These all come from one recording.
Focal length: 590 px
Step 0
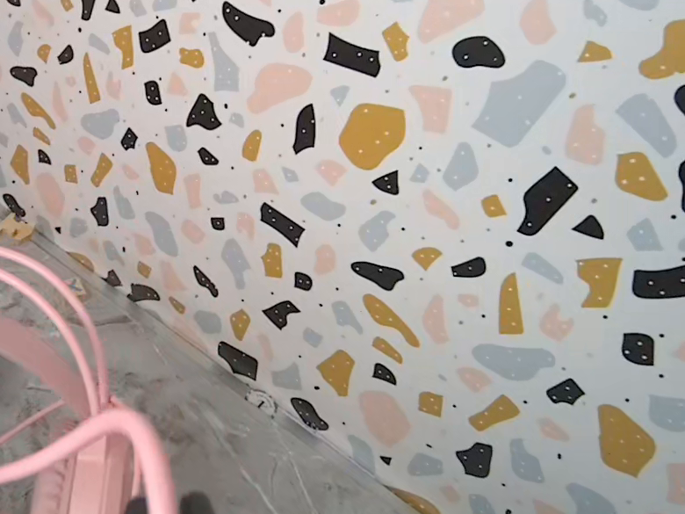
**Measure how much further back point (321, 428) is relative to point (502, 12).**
By about 23.7cm.

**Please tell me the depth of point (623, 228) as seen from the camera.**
Maybe 54.5cm.

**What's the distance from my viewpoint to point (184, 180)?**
About 66.8cm.

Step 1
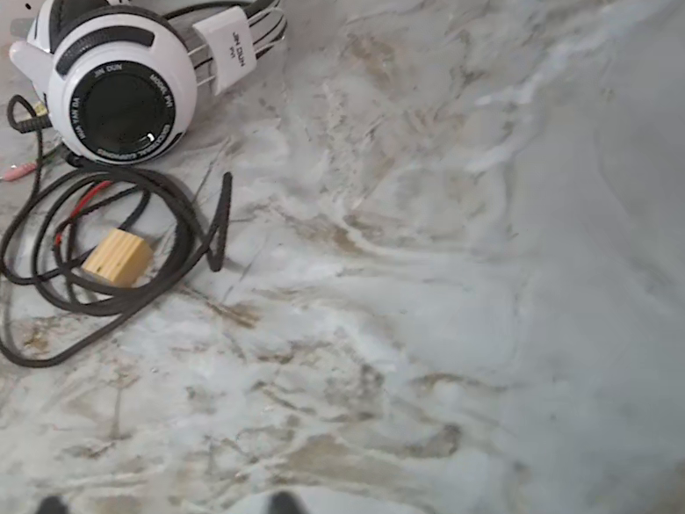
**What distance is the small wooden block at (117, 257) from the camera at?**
Close to 32.2cm.

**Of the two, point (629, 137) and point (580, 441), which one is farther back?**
Point (629, 137) sits farther back.

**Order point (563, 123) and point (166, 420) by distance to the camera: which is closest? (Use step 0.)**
Point (563, 123) is nearer the lens.

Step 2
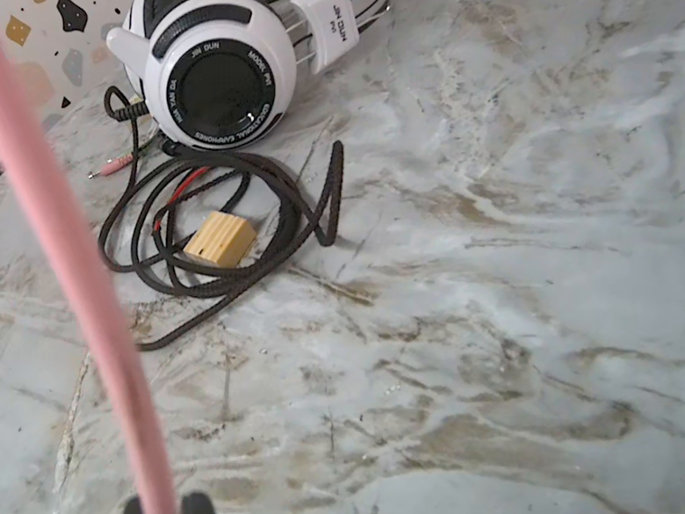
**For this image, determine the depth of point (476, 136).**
It's roughly 32.7cm from the lens.

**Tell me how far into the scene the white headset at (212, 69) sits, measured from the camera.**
33.9cm or so.

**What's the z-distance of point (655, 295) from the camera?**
About 24.8cm from the camera.

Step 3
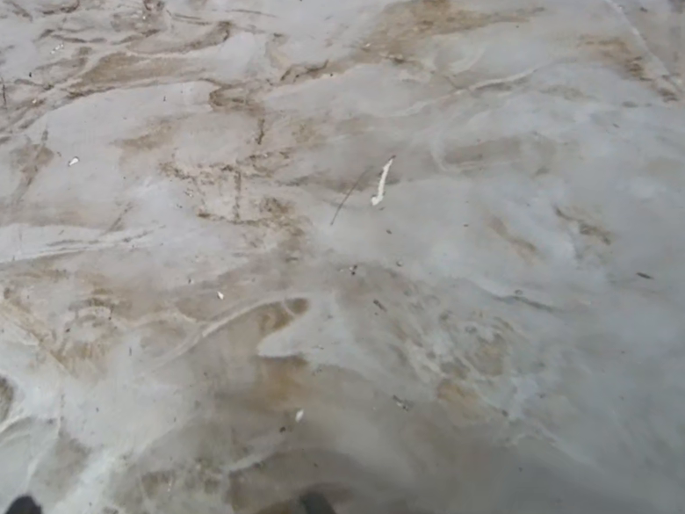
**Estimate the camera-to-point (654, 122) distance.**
Roughly 22.4cm.

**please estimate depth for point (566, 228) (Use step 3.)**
About 20.5cm.

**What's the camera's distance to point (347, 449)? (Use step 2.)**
I'd estimate 24.8cm.

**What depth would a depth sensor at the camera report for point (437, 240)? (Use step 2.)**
Somewhere near 29.5cm.

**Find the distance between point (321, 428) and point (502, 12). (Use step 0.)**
I get 46.2cm.

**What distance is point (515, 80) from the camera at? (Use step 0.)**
Approximately 52.1cm.

